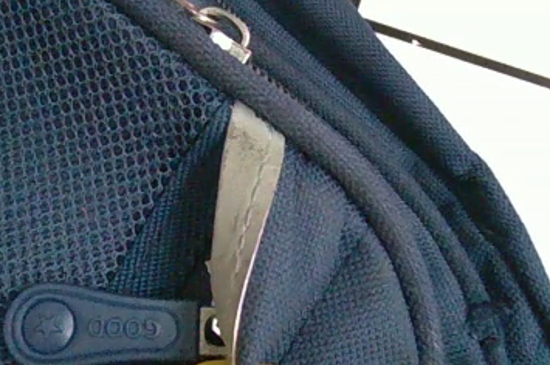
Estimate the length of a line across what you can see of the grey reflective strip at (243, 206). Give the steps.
True span ≈ 3.4 cm
Endpoints: (220, 334), (260, 120)
Span in pixels = sqrt((260 - 220)^2 + (334 - 120)^2) = 218 px
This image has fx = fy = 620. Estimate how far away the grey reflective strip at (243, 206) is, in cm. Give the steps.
Depth = focal length * true span / span in pixels = 620 * 3.4 / 218 = 9.7 cm
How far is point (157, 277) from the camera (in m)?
0.097
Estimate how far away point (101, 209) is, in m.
0.098
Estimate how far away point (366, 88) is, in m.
0.135
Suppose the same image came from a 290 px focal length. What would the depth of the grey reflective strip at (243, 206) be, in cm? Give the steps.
Depth = focal length * true span / span in pixels = 290 * 3.4 / 218 = 4.5 cm
